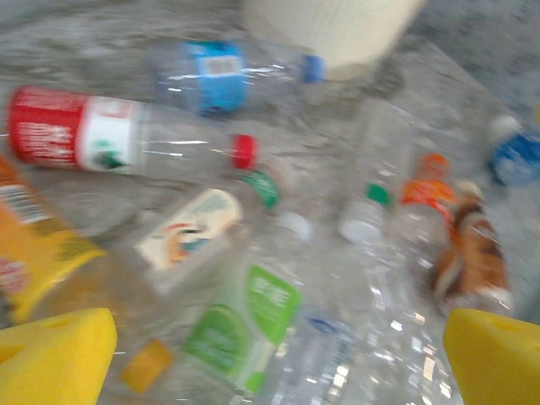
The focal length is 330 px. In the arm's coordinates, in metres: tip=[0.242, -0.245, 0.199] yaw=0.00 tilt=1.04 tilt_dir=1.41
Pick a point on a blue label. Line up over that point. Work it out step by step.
Blue label: at (218, 59)
Where the gripper would land: (222, 372)
Offset right in the picture ≈ -0.031 m
Offset up in the picture ≈ 0.264 m
Picture right, in the arm's axes = (cos(yaw), sin(yaw)) = (cos(0.00), sin(0.00)) = (1.000, 0.000)
Picture up, in the arm's axes = (-sin(yaw), cos(yaw)) = (0.000, 1.000)
Move = offset right × picture right + offset up × picture up = -0.031 × (1.000, 0.000) + 0.264 × (0.000, 1.000) = (-0.031, 0.264) m
Goal = tip + move = (0.242, -0.245) + (-0.031, 0.264) = (0.211, 0.019) m
Distance to move = √((-0.031)² + 0.264²) = 0.266 m
Lined up already (within 0.02 m)? 0.266 ≥ 0.02, so no
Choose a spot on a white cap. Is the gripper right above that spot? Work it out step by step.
White cap: at (295, 223)
Where the gripper would land: (222, 372)
Offset right in the picture ≈ 0.052 m
Offset up in the picture ≈ 0.115 m
Picture right, in the arm's axes = (cos(yaw), sin(yaw)) = (cos(0.00), sin(0.00)) = (1.000, 0.000)
Picture up, in the arm's axes = (-sin(yaw), cos(yaw)) = (0.000, 1.000)
Move = offset right × picture right + offset up × picture up = 0.052 × (1.000, 0.000) + 0.115 × (0.000, 1.000) = (0.052, 0.115) m
Goal = tip + move = (0.242, -0.245) + (0.052, 0.115) = (0.294, -0.130) m
Distance to move = √(0.052² + 0.115²) = 0.126 m
Lined up (within 0.02 m)? 0.126 ≥ 0.02, so no
